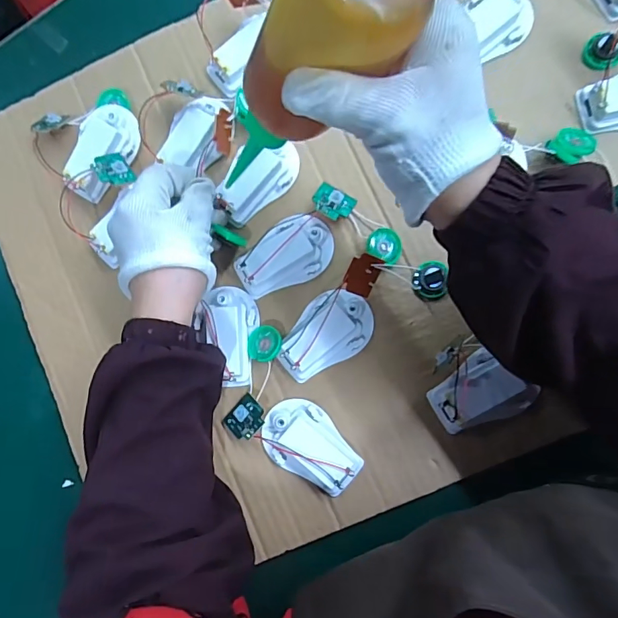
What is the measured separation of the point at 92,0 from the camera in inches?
17.58

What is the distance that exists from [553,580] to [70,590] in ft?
0.896

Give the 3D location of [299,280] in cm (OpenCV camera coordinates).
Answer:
(-0.8, -2.0, 37.4)

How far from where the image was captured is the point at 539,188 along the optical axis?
236mm

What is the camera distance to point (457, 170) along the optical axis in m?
0.230

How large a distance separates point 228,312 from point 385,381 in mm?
135

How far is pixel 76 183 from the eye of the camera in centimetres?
38.6

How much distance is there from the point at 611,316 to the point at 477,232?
0.077 metres

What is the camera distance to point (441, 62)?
231mm

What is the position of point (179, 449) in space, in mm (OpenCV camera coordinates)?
(-88, 95, 295)

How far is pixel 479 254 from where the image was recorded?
9.81 inches

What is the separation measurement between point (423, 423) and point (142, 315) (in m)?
0.222

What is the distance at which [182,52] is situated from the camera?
1.381ft

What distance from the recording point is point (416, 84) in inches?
9.09

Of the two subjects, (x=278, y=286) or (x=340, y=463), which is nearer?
(x=340, y=463)

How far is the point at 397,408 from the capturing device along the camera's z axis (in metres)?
0.352

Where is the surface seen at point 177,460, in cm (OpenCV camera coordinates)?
(-8.8, 10.2, 29.2)

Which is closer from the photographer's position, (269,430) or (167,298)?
(167,298)

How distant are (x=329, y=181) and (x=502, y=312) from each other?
0.196m

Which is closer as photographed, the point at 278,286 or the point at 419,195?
the point at 419,195

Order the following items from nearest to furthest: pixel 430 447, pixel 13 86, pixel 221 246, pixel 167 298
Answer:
pixel 167 298
pixel 430 447
pixel 221 246
pixel 13 86

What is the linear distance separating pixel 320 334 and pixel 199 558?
17.9 centimetres

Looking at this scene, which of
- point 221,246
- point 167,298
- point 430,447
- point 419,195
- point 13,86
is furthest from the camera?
point 13,86
